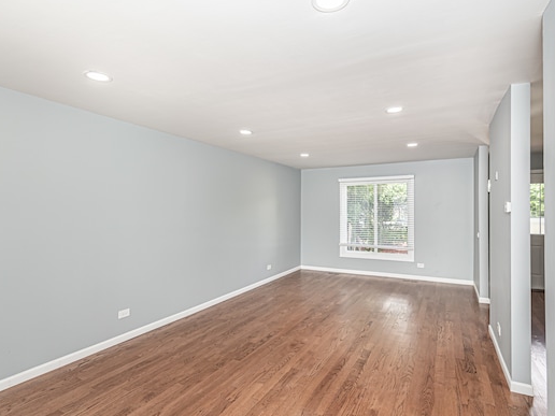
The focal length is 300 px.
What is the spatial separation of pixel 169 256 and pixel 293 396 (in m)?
2.39

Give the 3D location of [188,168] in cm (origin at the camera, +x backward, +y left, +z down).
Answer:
(-426, 123, -56)

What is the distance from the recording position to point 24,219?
8.87 ft

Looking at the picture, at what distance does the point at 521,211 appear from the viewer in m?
2.23

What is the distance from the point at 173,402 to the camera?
231cm

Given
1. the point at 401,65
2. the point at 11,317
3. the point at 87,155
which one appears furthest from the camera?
the point at 87,155

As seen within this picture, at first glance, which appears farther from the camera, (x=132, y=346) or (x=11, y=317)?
(x=132, y=346)

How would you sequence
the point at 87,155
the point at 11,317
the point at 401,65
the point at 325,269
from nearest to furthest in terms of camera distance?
1. the point at 401,65
2. the point at 11,317
3. the point at 87,155
4. the point at 325,269

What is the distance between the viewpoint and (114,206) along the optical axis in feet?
11.1

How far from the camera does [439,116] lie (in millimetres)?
3049

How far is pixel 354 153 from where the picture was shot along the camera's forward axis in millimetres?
5080

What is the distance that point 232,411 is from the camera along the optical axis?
7.16 feet

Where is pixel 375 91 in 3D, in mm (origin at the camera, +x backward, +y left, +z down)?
(-2442, -833, -976)

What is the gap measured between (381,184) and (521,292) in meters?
4.25

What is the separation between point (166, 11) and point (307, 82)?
111 cm

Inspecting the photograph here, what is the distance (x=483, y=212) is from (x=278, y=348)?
376 cm

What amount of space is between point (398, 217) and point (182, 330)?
4.59 m

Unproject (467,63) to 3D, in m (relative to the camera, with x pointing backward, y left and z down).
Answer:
(-1.94, -1.30, -0.98)

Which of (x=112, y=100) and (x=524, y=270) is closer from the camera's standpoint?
(x=524, y=270)

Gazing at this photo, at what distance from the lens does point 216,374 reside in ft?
8.80

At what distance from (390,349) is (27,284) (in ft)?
11.3

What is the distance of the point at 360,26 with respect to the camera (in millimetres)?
1569

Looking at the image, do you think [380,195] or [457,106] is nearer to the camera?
[457,106]
